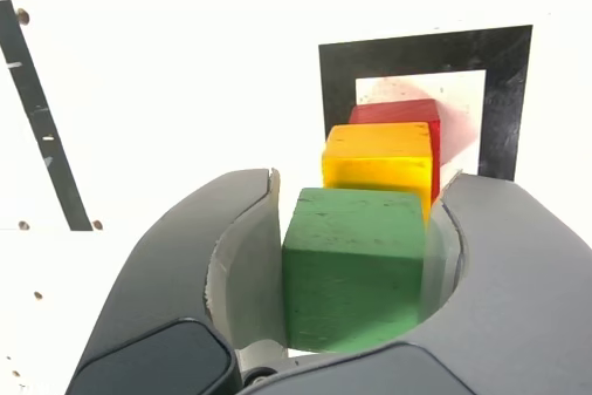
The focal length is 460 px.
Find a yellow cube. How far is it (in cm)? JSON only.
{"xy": [378, 155], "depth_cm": 16.8}
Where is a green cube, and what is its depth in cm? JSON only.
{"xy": [376, 281], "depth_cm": 11.7}
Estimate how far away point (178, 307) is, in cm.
7.6
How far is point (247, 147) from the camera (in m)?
0.265
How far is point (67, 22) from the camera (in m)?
0.255
